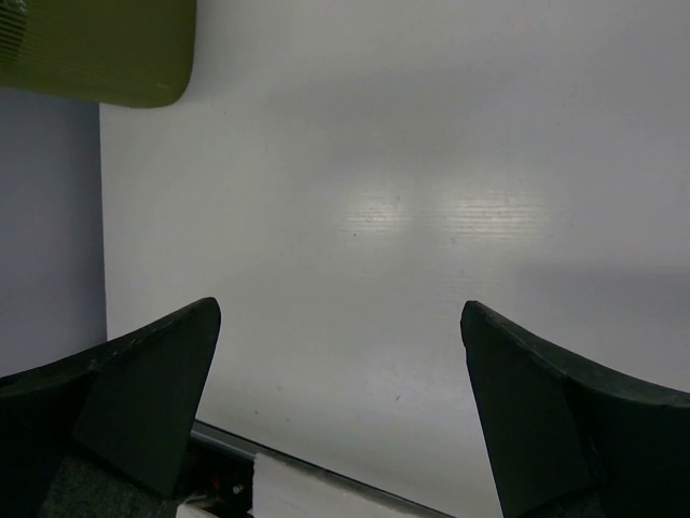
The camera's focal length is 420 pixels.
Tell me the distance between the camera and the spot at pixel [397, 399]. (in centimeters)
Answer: 44.4 centimeters
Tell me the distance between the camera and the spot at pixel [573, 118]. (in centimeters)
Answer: 34.2 centimeters
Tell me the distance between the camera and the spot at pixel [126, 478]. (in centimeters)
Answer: 9.3 centimeters
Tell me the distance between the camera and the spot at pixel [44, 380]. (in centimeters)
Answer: 7.8 centimeters
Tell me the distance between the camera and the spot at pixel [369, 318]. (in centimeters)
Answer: 45.4 centimeters
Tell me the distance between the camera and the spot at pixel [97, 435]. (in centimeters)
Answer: 8.2 centimeters
